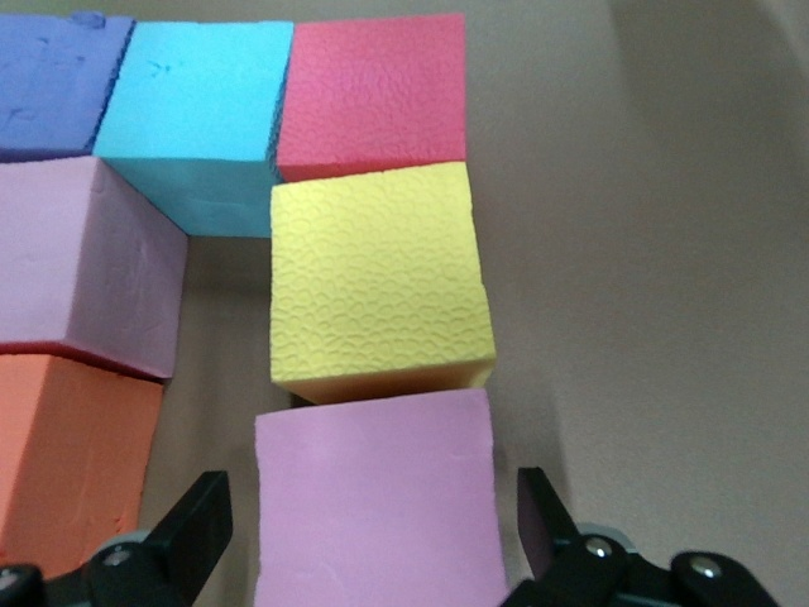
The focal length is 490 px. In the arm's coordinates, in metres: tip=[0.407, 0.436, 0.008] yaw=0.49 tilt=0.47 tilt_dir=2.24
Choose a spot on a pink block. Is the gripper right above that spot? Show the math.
Pink block: at (376, 500)
Going straight down, the gripper lands at: (375, 483)
Gap right in the image ≈ 0.007 m
Gap up in the image ≈ -0.004 m
Image right, in the arm's axes = (cos(yaw), sin(yaw)) = (cos(0.49), sin(0.49)) = (0.882, 0.471)
Image up, in the arm's axes = (-sin(yaw), cos(yaw)) = (-0.471, 0.882)
Move = gap right · image right + gap up · image up = 0.007 · (0.882, 0.471) + (-0.004) · (-0.471, 0.882) = (0.008, 0.000) m
Target = tip + move = (0.407, 0.436) + (0.008, 0.000) = (0.415, 0.436) m
Length of the move = √(0.008² + 0.000²) = 0.008 m
Lined up (within 0.02 m)? 0.008 < 0.02, so yes
